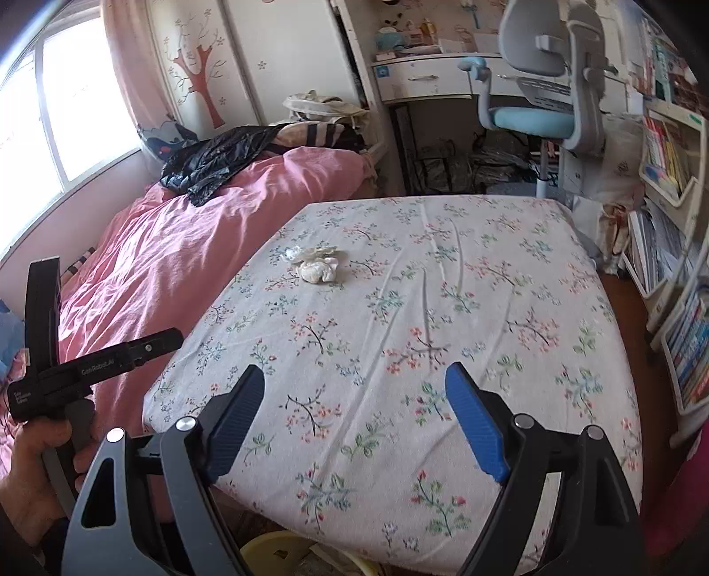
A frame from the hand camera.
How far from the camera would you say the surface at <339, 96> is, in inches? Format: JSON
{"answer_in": 39.4}
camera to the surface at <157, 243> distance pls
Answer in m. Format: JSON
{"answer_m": 0.483}
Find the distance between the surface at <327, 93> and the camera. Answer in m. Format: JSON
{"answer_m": 1.005}
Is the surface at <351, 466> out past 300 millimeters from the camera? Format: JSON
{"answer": false}
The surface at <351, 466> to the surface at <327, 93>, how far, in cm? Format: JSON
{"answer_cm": 136.7}
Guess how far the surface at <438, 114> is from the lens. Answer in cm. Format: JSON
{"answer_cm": 133.8}
